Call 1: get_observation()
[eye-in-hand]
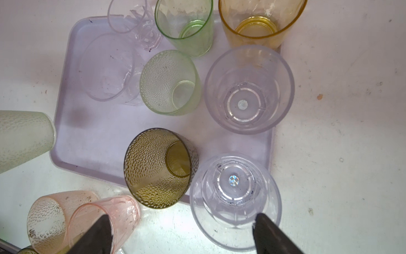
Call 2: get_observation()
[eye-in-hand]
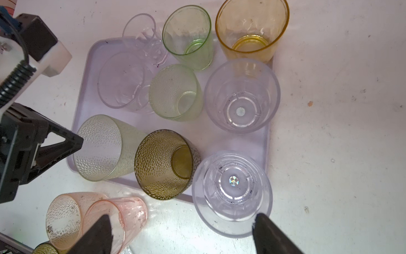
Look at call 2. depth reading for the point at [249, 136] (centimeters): 29.8
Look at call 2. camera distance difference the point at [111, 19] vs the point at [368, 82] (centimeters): 12.1
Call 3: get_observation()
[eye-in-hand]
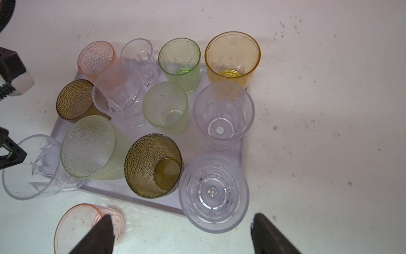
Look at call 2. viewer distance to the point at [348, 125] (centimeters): 27.6
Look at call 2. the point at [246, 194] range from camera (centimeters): 28.3
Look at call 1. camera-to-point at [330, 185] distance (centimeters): 25.5
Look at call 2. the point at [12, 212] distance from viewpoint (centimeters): 38.8
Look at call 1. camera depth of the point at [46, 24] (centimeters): 36.0
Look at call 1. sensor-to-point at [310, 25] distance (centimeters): 26.9
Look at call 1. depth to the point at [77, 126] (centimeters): 32.5
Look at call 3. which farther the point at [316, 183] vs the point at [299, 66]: point at [299, 66]
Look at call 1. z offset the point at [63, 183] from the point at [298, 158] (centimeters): 6.4
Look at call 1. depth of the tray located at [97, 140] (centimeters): 31.6
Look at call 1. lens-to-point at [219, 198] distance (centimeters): 26.6
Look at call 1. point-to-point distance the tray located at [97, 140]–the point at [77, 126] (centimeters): 5.1
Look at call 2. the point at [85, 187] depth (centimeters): 35.6
